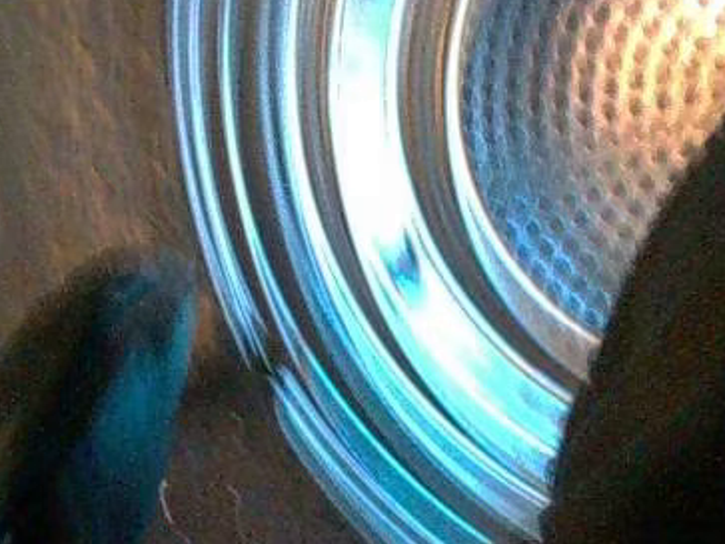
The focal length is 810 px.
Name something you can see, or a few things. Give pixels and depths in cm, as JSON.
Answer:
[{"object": "perforated drum wall", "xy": [668, 35], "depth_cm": 41.6}]

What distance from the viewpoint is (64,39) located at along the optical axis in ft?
1.370

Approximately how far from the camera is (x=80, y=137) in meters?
0.432

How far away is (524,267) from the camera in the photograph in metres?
0.480

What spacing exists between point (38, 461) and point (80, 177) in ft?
1.306

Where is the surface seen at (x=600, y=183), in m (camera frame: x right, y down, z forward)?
(0.134, -0.050, 0.458)

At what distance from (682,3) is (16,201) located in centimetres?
35.1

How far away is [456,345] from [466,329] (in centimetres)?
1.2

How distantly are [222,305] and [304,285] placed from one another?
5.1 cm

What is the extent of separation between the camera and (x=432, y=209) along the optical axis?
48.6 cm

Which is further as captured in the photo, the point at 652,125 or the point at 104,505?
the point at 652,125

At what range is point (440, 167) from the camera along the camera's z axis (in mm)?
479

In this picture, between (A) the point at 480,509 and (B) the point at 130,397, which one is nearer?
(B) the point at 130,397

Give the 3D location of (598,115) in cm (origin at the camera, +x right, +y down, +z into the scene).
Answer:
(12.9, -8.6, 44.8)

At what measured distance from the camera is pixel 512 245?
0.480 metres

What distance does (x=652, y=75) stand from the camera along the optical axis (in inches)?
16.82

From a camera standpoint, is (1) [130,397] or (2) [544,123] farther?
(2) [544,123]

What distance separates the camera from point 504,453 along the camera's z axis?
0.480 m
